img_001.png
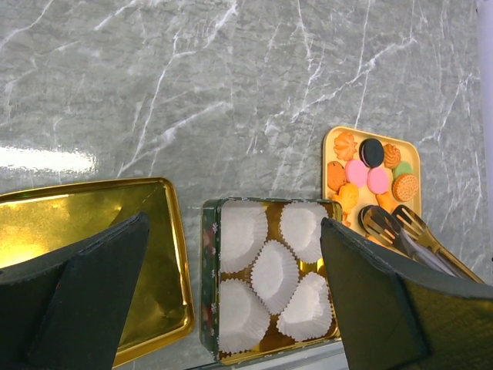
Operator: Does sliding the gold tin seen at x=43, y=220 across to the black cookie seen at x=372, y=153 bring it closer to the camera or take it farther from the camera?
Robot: Farther
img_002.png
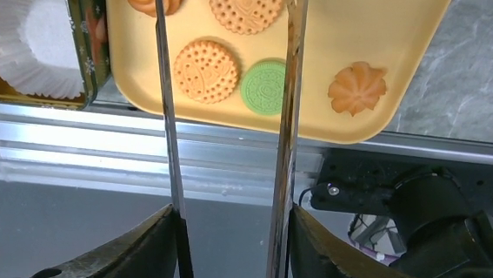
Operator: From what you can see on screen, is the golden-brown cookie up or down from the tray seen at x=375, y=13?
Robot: Down
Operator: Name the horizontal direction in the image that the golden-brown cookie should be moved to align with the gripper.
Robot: Left
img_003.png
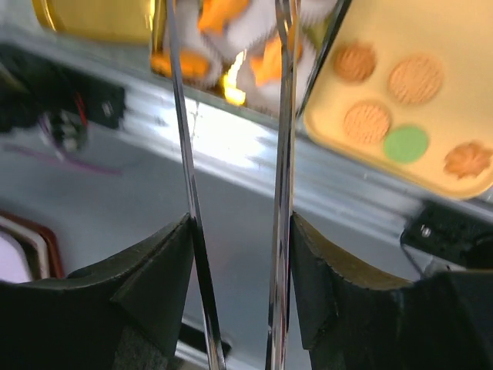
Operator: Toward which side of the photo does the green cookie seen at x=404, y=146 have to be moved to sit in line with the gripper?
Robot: Left
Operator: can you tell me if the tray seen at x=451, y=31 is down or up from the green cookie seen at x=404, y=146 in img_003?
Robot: Up
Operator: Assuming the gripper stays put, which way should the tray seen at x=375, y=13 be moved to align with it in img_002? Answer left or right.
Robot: Left
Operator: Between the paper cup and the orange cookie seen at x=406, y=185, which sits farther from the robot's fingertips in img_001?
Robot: The orange cookie
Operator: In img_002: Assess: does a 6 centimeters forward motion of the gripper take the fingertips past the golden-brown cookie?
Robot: No
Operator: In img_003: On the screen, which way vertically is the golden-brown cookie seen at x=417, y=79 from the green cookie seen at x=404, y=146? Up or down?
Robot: Up
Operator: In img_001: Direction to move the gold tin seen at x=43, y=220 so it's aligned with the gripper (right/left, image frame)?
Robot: Right
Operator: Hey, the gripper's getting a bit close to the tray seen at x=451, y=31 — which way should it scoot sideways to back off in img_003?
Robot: Left
